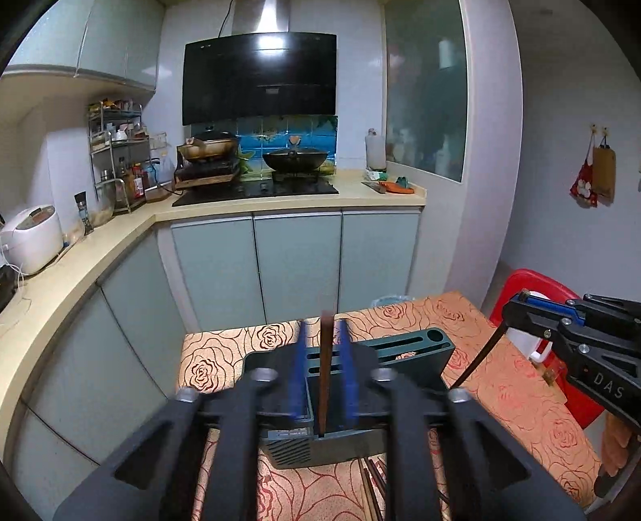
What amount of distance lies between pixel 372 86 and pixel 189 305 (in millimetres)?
1614

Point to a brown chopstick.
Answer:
[325,382]

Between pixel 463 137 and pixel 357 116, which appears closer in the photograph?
pixel 463 137

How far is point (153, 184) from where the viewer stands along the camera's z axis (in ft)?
3.584

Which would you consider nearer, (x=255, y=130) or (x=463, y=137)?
(x=463, y=137)

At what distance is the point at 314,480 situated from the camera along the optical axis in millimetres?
219

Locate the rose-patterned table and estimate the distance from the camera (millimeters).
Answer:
[223, 354], 406 millimeters

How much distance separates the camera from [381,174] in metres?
1.369

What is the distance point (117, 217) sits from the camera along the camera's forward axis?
2.864 ft

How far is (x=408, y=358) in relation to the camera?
0.699ft

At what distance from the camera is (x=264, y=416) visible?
0.208 feet

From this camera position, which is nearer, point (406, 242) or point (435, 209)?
point (435, 209)

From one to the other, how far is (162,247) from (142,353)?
0.468 meters

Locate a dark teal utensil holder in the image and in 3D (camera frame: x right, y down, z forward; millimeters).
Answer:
[401, 346], at (80, 85, 227)

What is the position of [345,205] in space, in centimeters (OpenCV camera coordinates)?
(10.4, -22.4, 100.0)

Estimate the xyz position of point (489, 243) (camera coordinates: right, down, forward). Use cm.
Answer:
(71.7, -7.8, 88.0)

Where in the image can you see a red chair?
(534,281)

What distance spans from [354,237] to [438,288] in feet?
1.426

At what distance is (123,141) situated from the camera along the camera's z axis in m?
0.828

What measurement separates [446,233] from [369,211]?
1.110 feet

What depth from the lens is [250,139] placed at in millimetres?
1287
